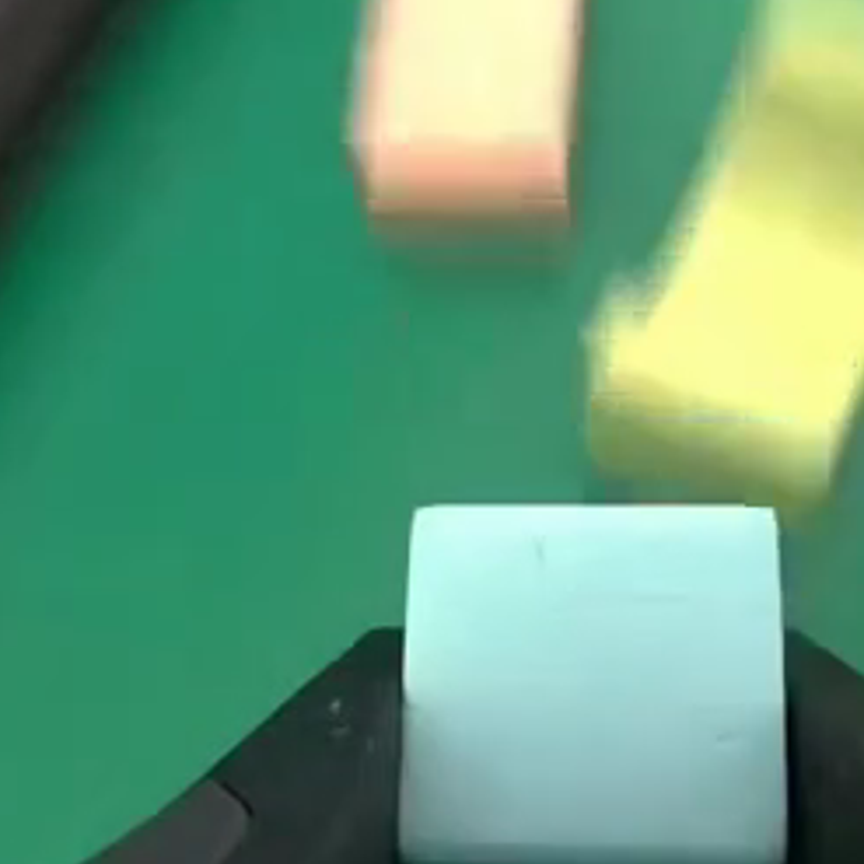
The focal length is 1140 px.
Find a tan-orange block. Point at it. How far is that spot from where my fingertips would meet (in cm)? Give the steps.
Where the fingertips would meet: pixel (579, 703), depth ≈ 11.0 cm
Tan-orange block: pixel (466, 47), depth ≈ 16.6 cm
Ahead = object depth - fingertip depth = 16.6 - 11.0 = 5.6 cm
Right of the fingertips ≈ -1.1 cm
Down from the fingertips ≈ -8.6 cm
Straight-line distance = √(ahead² + right² + down²) = √(5.6² + (-1.1)² + (-8.6)²) = 10.3 cm
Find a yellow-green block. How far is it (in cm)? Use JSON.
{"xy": [799, 229], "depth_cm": 14.5}
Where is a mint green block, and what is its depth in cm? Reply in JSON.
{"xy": [596, 687], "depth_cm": 9.2}
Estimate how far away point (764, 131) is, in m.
0.147
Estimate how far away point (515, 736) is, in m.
0.091
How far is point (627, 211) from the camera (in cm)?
17.2
